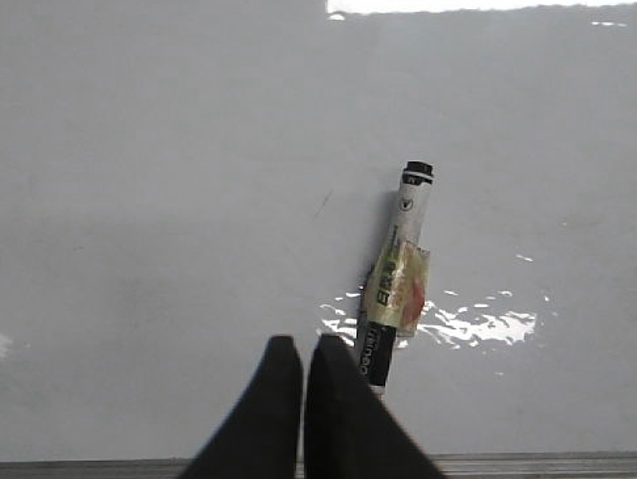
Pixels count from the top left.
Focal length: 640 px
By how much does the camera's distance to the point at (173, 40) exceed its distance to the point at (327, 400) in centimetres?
Around 24.6 centimetres, I think.

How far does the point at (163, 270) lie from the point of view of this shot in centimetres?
The point at (163, 270) sits about 32.6 centimetres away.

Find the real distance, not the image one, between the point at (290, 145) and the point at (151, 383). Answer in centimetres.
Best guess: 13.8 centimetres.

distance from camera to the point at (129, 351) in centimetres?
Approximately 32.2 centimetres.

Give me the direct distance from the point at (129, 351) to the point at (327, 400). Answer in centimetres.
Approximately 25.2 centimetres.

